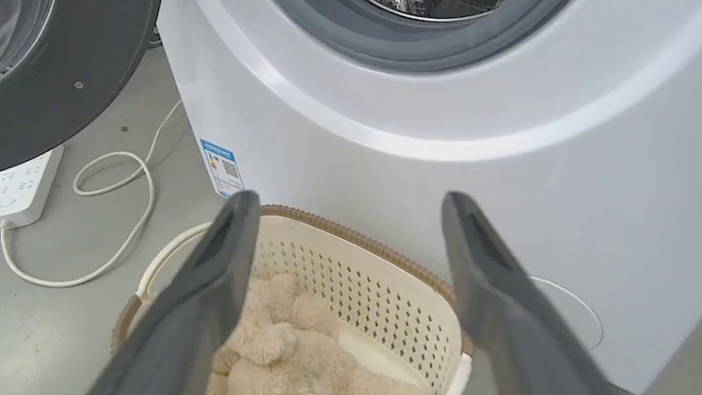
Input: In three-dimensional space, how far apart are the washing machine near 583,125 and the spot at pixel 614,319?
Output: 7.8 inches
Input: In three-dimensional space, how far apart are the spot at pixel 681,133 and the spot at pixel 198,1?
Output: 17.5 inches
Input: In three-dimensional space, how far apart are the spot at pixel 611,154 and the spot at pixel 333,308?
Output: 13.9 inches
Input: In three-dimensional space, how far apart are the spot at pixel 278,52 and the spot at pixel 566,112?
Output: 11.3 inches
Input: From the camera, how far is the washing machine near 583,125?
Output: 12.7 inches
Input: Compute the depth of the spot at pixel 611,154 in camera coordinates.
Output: 12.7 inches
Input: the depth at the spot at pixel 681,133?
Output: 11.3 inches
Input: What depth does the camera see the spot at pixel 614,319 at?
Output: 16.4 inches
